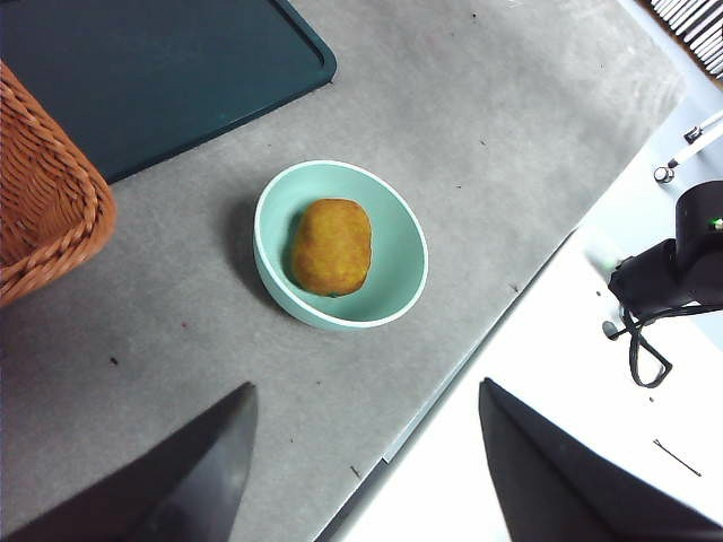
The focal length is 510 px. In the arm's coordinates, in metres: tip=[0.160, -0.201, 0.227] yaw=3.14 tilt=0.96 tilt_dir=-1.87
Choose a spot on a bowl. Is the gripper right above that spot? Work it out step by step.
Bowl: pixel (398, 242)
Where the gripper would land: (230, 504)
Gap right in the picture ≈ 0.092 m
Gap up in the picture ≈ 0.175 m
Picture right, in the arm's axes = (cos(yaw), sin(yaw)) = (cos(3.14), sin(3.14)) = (-1.000, 0.002)
Picture up, in the arm's axes = (-sin(yaw), cos(yaw)) = (-0.002, -1.000)
Move = gap right × picture right + gap up × picture up = 0.092 × (-1.000, 0.002) + 0.175 × (-0.002, -1.000) = (-0.092, -0.175) m
Goal = tip + move = (0.160, -0.201) + (-0.092, -0.175) = (0.068, -0.376) m
Length of the move = √((-0.092)² + (-0.175)²) = 0.198 m
Lined up (within 0.02 m)? 0.198 ≥ 0.02, so no
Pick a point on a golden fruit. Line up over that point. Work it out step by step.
Golden fruit: pixel (330, 244)
Where the gripper would land: (230, 504)
Gap right in the picture ≈ 0.036 m
Gap up in the picture ≈ 0.151 m
Picture right, in the arm's axes = (cos(yaw), sin(yaw)) = (cos(3.14), sin(3.14)) = (-1.000, 0.002)
Picture up, in the arm's axes = (-sin(yaw), cos(yaw)) = (-0.002, -1.000)
Move = gap right × picture right + gap up × picture up = 0.036 × (-1.000, 0.002) + 0.151 × (-0.002, -1.000) = (-0.036, -0.151) m
Goal = tip + move = (0.160, -0.201) + (-0.036, -0.151) = (0.124, -0.352) m
Length of the move = √((-0.036)² + (-0.151)²) = 0.155 m
Lined up before the move (within 0.02 m)? 0.155 ≥ 0.02, so no
